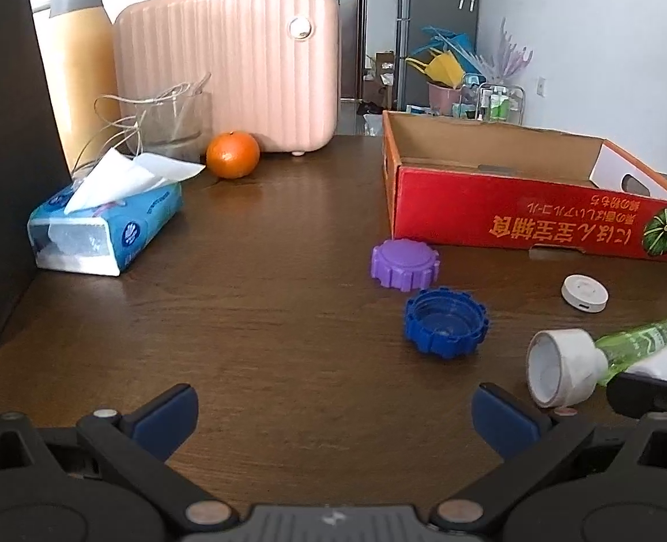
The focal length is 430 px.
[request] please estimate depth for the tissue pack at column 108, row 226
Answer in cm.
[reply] 30.5 cm, roughly.
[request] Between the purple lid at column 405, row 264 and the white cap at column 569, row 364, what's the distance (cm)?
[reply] Approximately 15.0 cm.
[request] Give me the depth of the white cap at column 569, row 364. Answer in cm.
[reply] Around 19.8 cm.
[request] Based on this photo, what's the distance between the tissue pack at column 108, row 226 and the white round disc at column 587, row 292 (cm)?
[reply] Roughly 38.4 cm in a straight line.
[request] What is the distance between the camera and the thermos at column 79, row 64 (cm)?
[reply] Roughly 48.8 cm from the viewpoint.
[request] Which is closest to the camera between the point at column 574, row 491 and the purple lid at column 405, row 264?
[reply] The point at column 574, row 491.
